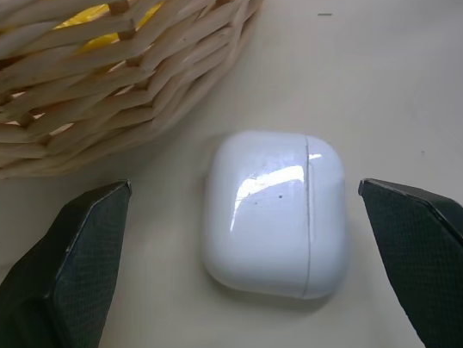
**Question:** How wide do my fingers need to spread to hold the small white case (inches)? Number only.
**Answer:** 1.7

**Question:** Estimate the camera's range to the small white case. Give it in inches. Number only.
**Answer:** 3.9

